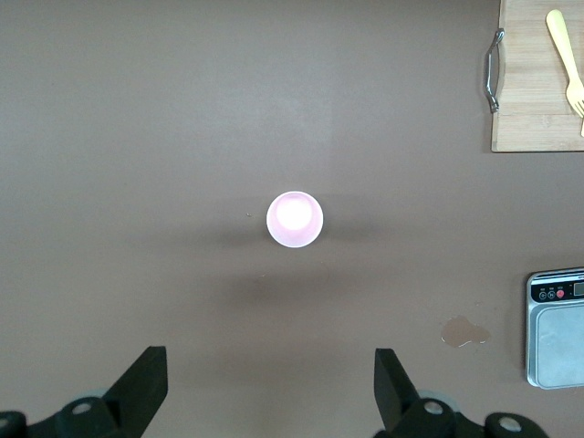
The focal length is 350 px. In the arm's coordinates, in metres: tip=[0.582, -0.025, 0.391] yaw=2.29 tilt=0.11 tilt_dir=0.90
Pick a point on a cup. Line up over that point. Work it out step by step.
Cup: at (295, 219)
Where the gripper would land: (283, 215)
Offset right in the picture ≈ 0.018 m
Offset up in the picture ≈ -0.007 m
Picture right, in the arm's axes = (cos(yaw), sin(yaw)) = (cos(2.29), sin(2.29)) = (-0.659, 0.752)
Picture up, in the arm's axes = (-sin(yaw), cos(yaw)) = (-0.752, -0.659)
Move = offset right × picture right + offset up × picture up = 0.018 × (-0.659, 0.752) + (-0.007) × (-0.752, -0.659) = (-0.007, 0.018) m
New position = tip + move = (0.582, -0.025) + (-0.007, 0.018) = (0.575, -0.007) m
Distance to move = √((-0.007)² + 0.018²) = 0.019 m
Already lined up (within 0.02 m)? 0.019 < 0.02, so yes
